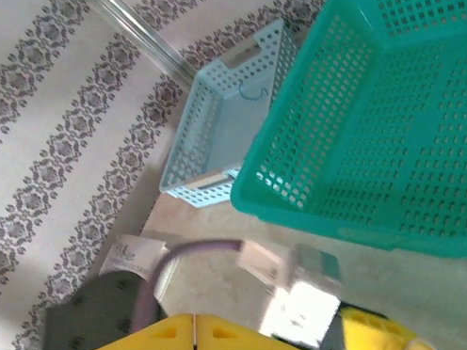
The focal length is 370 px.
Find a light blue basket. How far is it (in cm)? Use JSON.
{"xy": [234, 88], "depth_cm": 74.3}
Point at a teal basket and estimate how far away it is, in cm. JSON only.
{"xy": [371, 150], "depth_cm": 44.2}
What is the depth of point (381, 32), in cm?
49.6
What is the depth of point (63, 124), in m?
0.73
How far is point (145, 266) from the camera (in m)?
0.61
